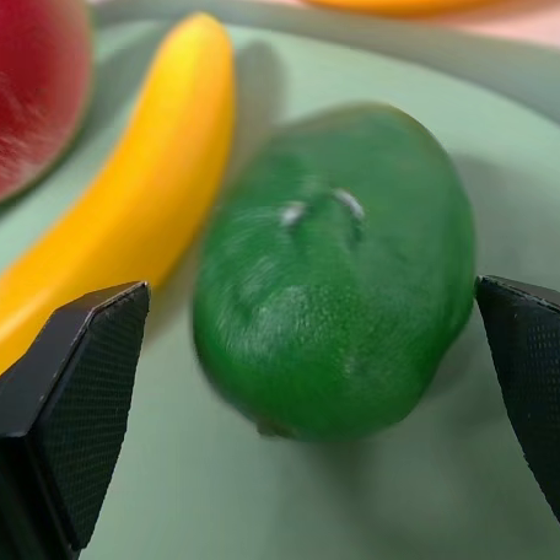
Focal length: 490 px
Where in 3D space is the banana, relative to the camera? Use the camera axes x forward, y left, z up and give the answer in inches.

[5.4, 1.4, 0.6]

